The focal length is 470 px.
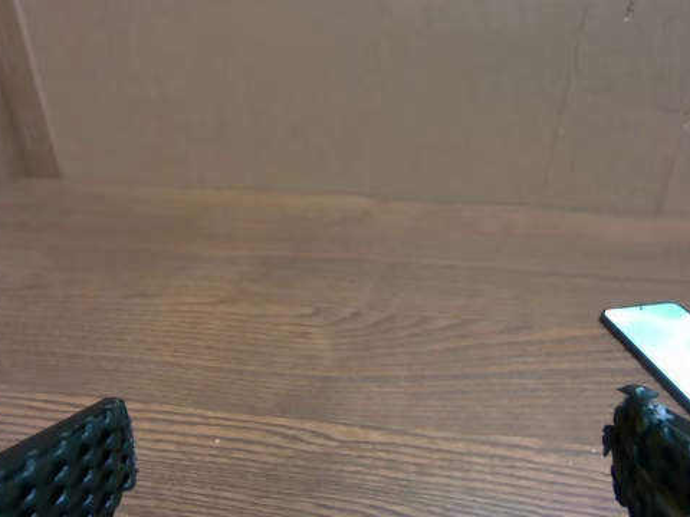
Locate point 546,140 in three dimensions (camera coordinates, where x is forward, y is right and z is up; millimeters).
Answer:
(560, 246, 144)

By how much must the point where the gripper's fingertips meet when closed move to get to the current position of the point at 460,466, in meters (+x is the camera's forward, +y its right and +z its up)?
(0.178, 0.066, -0.089)

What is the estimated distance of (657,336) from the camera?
0.36m

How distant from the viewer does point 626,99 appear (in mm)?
526

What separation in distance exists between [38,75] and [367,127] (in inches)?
16.85

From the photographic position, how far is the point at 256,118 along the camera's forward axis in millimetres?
594

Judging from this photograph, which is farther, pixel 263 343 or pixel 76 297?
pixel 76 297

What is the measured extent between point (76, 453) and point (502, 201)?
59.7 cm

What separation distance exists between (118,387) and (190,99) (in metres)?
0.40

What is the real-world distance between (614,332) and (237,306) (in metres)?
0.32

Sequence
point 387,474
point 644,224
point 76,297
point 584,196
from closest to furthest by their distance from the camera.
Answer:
1. point 387,474
2. point 76,297
3. point 644,224
4. point 584,196

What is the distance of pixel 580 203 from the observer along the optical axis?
591 millimetres

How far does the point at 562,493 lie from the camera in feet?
0.84

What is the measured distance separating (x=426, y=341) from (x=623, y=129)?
385mm

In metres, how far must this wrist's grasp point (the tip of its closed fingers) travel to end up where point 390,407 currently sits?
0.23

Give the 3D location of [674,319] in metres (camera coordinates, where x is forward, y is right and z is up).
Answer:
(0.376, 0.274, -0.051)

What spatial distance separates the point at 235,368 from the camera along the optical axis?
344mm

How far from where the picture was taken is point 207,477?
0.27 metres

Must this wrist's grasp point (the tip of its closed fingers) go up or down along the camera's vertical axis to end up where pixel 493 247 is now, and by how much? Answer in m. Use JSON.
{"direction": "up", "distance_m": 0.046}

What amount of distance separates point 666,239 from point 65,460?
1.998 feet

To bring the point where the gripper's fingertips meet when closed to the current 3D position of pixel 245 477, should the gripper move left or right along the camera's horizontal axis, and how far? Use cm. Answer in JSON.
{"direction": "left", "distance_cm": 5.9}

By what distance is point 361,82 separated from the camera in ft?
1.82

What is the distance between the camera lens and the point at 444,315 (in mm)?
398

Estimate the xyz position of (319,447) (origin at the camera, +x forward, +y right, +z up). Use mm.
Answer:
(284, -15, -115)

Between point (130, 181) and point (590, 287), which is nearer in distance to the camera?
point (590, 287)

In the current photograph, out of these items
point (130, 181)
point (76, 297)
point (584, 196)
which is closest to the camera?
point (76, 297)

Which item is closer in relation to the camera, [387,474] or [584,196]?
[387,474]
